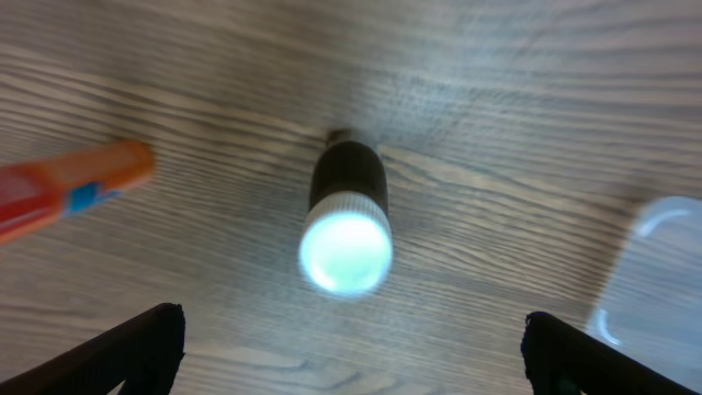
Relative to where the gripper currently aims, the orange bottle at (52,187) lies 12.4 cm left and 1.2 cm up.
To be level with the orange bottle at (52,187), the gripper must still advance 6.2 cm.
